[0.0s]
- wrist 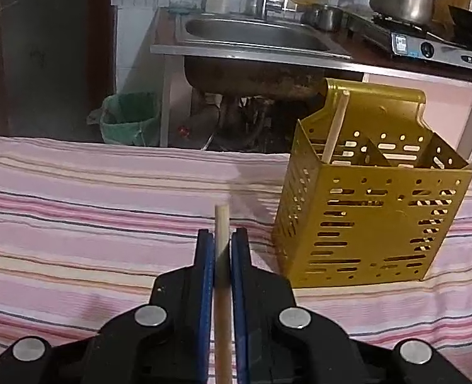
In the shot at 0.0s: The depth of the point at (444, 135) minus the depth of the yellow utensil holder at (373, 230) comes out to 101.6 cm.
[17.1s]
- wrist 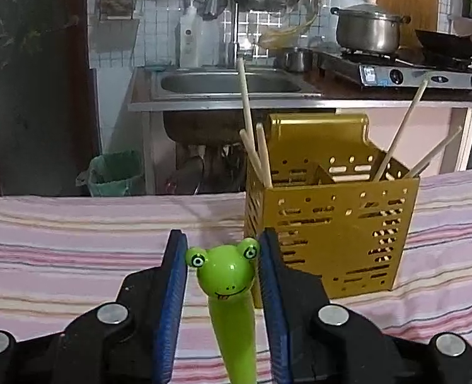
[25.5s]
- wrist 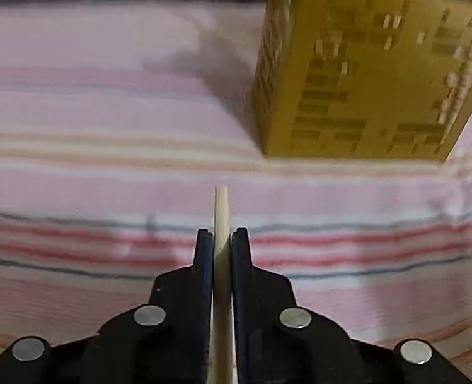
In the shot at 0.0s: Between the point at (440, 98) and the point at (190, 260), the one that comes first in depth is the point at (190, 260).
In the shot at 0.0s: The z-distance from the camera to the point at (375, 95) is 32.5 cm.
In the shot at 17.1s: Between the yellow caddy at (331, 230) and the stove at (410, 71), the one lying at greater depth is the stove.
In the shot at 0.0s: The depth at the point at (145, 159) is 46.6 cm.
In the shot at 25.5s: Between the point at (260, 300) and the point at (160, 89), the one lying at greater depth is the point at (160, 89).
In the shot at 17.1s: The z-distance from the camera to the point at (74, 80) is 148.2 cm.
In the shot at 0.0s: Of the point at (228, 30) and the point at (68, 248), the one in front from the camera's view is the point at (68, 248).
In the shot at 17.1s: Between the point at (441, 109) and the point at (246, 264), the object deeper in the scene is the point at (441, 109).
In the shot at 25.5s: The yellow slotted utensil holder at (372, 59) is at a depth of 20.7 cm.
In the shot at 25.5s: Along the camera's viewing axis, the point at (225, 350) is 10.7 cm out.
